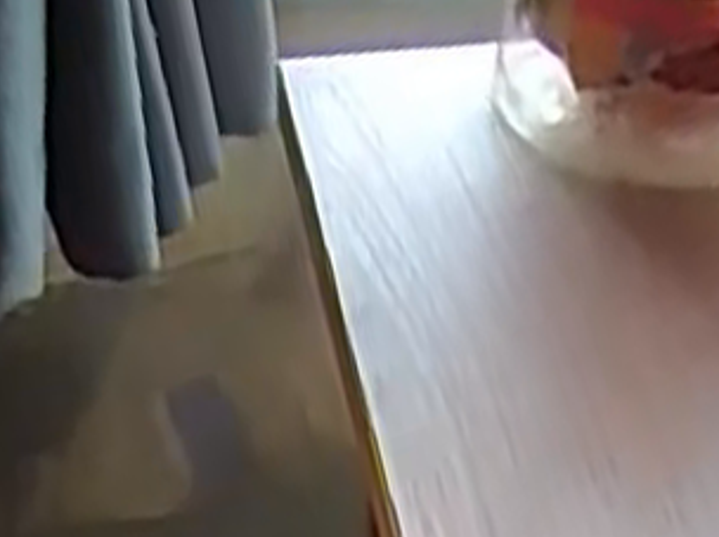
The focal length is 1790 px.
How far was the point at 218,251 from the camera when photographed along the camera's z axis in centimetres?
123.1

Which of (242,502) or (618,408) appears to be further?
(242,502)

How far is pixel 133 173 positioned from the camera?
68.0cm

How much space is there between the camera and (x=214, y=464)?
138.5 centimetres

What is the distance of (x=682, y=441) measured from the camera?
51.1 cm

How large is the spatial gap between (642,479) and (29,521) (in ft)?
3.20

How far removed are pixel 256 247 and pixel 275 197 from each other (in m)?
0.06

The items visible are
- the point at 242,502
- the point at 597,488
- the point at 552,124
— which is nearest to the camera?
the point at 597,488

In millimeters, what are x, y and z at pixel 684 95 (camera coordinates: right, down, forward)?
(104, -56, 571)

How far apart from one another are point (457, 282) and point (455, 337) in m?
0.02

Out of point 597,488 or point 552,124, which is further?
point 552,124

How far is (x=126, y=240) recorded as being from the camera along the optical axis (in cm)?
69.9

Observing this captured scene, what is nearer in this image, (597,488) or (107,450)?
(597,488)

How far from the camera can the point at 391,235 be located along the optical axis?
0.56m

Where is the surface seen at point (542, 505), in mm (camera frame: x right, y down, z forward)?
(50, 65, 492)

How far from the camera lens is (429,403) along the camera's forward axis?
51.3 centimetres

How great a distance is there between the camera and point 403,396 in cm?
51.1

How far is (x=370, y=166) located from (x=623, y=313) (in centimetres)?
9.5

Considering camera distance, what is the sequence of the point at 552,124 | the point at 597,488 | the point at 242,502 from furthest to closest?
the point at 242,502 > the point at 552,124 > the point at 597,488

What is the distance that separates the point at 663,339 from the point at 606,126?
0.08 metres

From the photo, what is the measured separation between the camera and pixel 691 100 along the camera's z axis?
0.57m

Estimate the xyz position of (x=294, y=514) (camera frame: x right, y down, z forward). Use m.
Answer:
(-0.049, 0.188, 1.380)

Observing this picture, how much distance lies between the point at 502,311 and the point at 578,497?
76 mm
